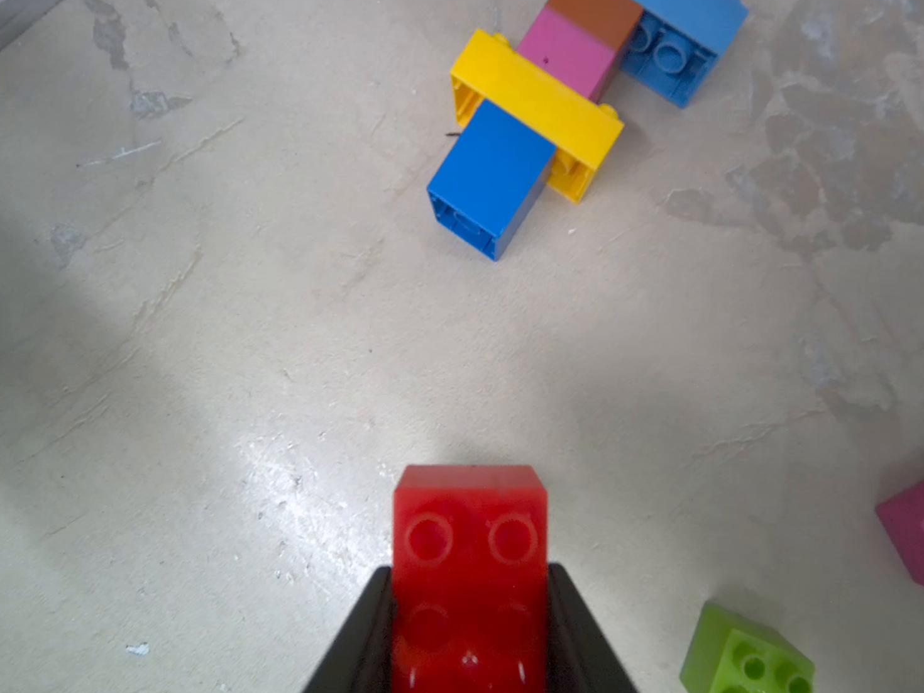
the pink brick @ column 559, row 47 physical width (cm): 1.9
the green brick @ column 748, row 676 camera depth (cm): 15.2
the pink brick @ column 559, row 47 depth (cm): 15.4
